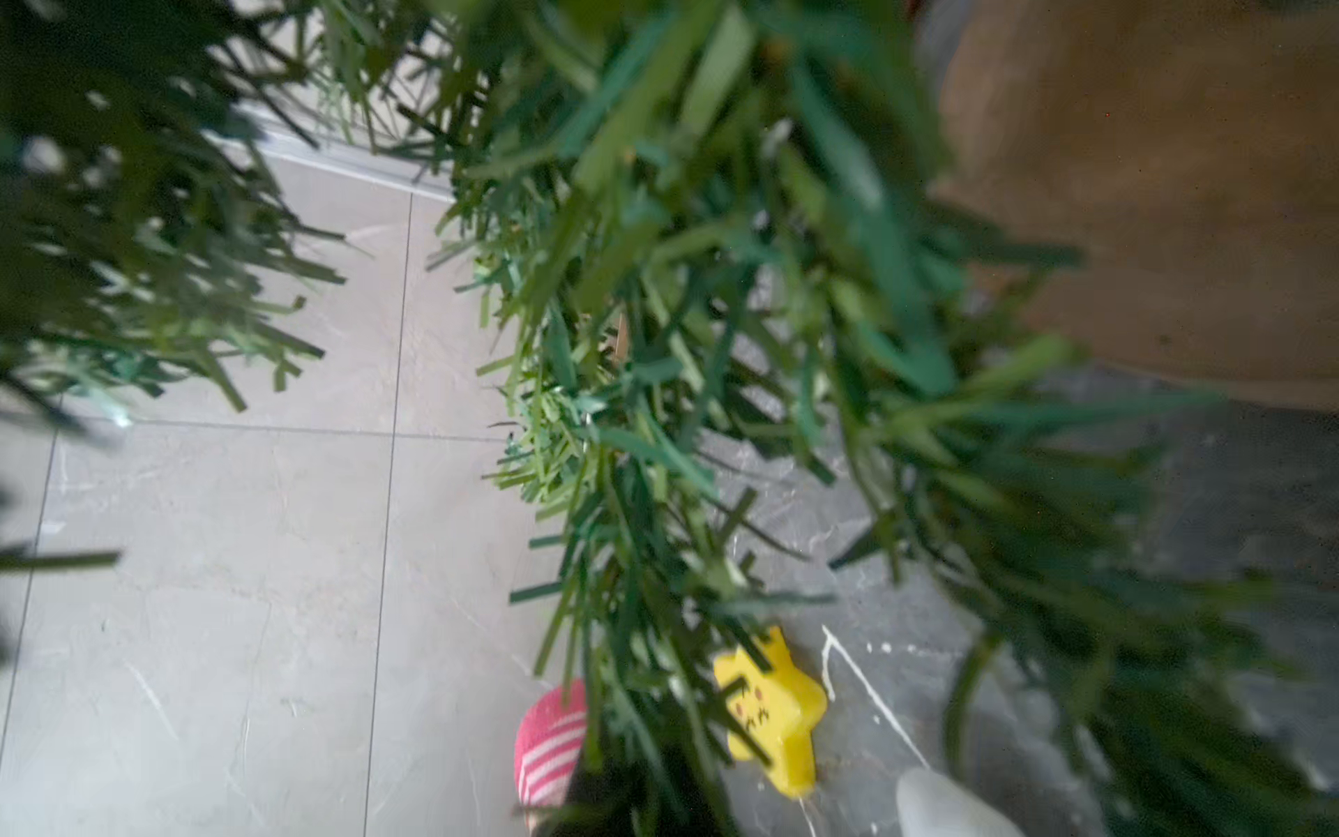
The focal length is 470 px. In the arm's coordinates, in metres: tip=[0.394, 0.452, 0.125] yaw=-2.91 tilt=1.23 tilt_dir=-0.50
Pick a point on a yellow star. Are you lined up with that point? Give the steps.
Yellow star: at (778, 707)
Spot straight below the gripper: (972, 638)
Offset right in the image ≈ -0.072 m
Offset up in the image ≈ -0.036 m
Image right, in the arm's axes = (cos(yaw), sin(yaw)) = (cos(-2.91), sin(-2.91)) = (-0.973, -0.230)
Image up, in the arm's axes = (-sin(yaw), cos(yaw)) = (0.230, -0.973)
Move = offset right × image right + offset up × image up = -0.072 × (-0.973, -0.230) + (-0.036) × (0.230, -0.973) = (0.062, 0.052) m
Goal = tip + move = (0.394, 0.452) + (0.062, 0.052) = (0.456, 0.504) m
Length of the move = √(0.062² + 0.052²) = 0.081 m
Lined up (within 0.02 m)? 0.081 ≥ 0.02, so no
